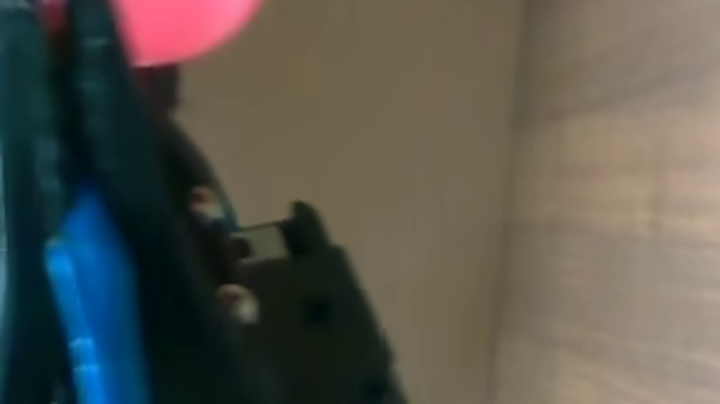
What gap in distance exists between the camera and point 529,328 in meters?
0.845

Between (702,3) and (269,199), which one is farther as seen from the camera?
(269,199)

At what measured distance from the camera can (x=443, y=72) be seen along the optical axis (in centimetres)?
89.0

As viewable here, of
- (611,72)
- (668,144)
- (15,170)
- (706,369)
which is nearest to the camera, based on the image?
(15,170)

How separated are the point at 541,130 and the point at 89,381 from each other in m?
0.806

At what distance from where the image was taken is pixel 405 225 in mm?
886

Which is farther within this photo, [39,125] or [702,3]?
[702,3]

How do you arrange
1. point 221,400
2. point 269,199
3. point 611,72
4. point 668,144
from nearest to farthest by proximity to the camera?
point 221,400, point 668,144, point 611,72, point 269,199

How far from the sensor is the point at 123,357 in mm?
85

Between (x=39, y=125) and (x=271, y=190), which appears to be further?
(x=271, y=190)

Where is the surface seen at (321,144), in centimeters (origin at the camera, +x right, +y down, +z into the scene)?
(-4.4, -6.4, 86.1)

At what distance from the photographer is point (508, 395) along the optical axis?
88.1 centimetres

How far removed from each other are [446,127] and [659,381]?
1.165 ft

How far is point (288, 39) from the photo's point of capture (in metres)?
0.850

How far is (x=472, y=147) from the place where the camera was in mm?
902

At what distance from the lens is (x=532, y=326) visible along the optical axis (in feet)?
2.754

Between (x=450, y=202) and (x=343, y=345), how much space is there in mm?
758

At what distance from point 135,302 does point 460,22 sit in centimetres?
84.5

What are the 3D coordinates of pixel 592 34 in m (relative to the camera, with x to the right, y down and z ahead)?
(0.216, -0.160, 0.773)

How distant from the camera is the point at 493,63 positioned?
90.4 cm

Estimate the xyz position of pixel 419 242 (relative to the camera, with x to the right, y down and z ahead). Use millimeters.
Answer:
(62, 44, 891)

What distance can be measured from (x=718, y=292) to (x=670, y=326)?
58mm

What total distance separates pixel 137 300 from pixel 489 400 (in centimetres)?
87.5
